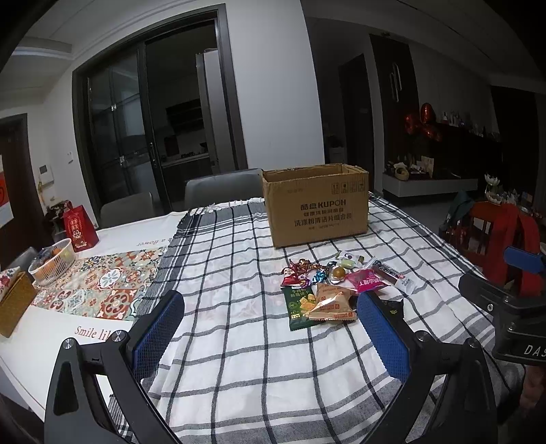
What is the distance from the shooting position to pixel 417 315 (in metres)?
0.248

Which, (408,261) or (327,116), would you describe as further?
(327,116)

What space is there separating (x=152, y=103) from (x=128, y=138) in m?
2.257

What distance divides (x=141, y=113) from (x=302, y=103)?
4.307 ft

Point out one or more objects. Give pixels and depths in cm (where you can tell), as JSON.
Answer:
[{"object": "white basket", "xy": [53, 261]}, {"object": "red gift bag", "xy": [78, 226]}, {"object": "green packet", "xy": [298, 305], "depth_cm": 30.7}, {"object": "patterned runner", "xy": [99, 287], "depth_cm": 40.7}, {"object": "wooden box", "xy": [13, 303]}]

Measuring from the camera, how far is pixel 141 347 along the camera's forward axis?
2.40 inches

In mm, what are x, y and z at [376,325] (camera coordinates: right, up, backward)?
(50, -44, -84)

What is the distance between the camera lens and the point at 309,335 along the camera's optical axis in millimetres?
265

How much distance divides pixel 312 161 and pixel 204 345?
4.994 ft

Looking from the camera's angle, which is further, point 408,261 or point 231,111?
point 231,111

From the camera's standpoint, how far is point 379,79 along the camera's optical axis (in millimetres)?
1822

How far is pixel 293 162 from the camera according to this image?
5.043 ft

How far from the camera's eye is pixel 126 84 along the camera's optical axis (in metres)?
1.136

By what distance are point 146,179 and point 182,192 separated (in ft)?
6.469

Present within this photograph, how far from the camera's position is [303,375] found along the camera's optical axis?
8.28 inches

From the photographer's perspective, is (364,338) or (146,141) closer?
(364,338)

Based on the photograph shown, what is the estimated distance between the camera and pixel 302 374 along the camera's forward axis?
0.695 ft

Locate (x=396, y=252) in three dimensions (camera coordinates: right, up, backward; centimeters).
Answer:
(27.3, -4.4, -39.6)
